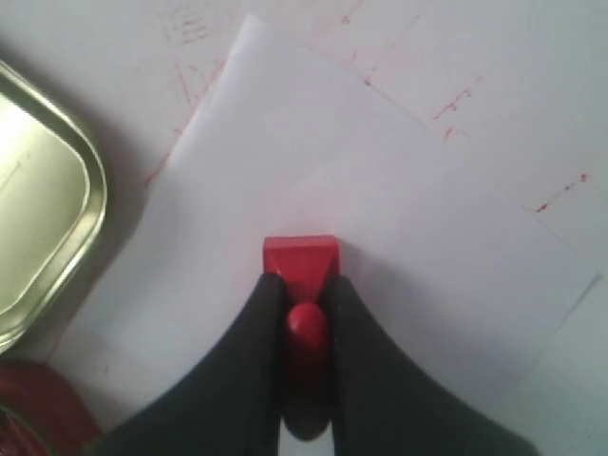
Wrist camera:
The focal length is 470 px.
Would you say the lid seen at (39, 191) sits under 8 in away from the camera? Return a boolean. True
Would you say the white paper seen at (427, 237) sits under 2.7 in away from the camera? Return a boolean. False
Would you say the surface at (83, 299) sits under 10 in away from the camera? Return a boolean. True
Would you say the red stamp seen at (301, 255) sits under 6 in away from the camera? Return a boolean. True
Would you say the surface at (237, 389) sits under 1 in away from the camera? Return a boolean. False
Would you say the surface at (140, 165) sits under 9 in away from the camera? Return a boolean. True
